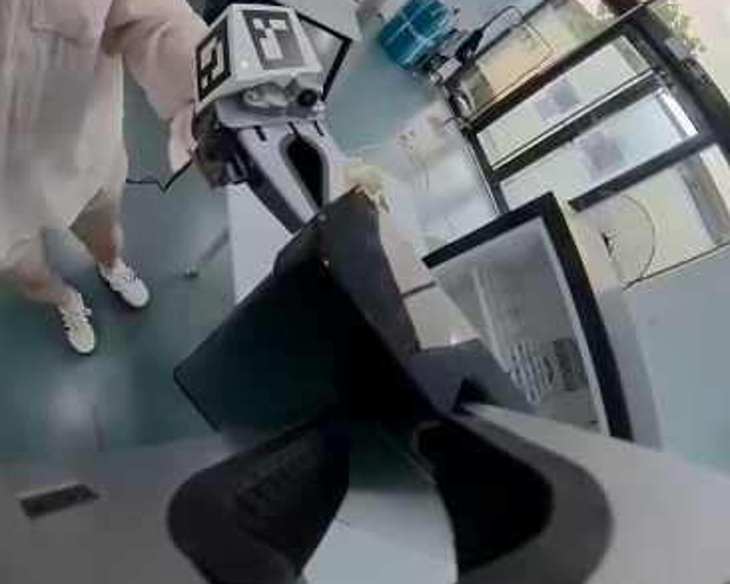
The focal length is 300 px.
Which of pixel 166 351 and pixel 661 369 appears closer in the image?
pixel 166 351

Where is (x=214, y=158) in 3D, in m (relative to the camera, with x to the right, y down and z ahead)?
(-0.131, -0.111, 0.231)

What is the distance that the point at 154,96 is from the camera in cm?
26.9

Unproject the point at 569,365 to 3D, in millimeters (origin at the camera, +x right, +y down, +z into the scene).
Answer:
(328, 128, 423)

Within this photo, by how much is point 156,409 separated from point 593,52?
448.8 centimetres

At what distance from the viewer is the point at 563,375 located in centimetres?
42.8

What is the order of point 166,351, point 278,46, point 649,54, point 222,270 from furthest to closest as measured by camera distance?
point 649,54 → point 222,270 → point 166,351 → point 278,46

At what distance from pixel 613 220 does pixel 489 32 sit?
2.759 metres

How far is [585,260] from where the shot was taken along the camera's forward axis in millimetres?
260

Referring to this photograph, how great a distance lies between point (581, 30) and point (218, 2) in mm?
3663

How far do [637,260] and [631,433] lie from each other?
3.103 m

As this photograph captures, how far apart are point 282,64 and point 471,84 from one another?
4216 mm

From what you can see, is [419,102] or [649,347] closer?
[649,347]

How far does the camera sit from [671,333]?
1.879 meters

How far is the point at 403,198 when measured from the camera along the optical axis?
953 millimetres

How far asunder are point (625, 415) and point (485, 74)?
167.36 inches

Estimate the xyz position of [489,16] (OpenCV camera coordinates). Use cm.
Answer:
(147.0, -336.2, 259.4)

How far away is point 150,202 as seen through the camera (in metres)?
1.119

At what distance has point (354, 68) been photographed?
2560 mm

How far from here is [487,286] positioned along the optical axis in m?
0.402

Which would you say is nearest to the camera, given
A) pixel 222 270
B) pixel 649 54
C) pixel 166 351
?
pixel 166 351

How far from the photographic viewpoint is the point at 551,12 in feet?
7.431

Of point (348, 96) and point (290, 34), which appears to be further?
point (348, 96)
